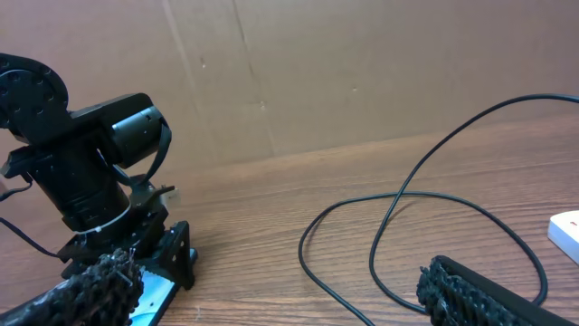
How far does pixel 65,27 lie from the point of view of this shot?
61.8 centimeters
Can you tell how far the brown cardboard wall at 344,73 is from the camera?
56.7 centimeters
So how far away from us is pixel 393,274 in this picture?
30.5 centimeters
Tell me the distance from the viewpoint to pixel 564,261.
27.2 centimeters
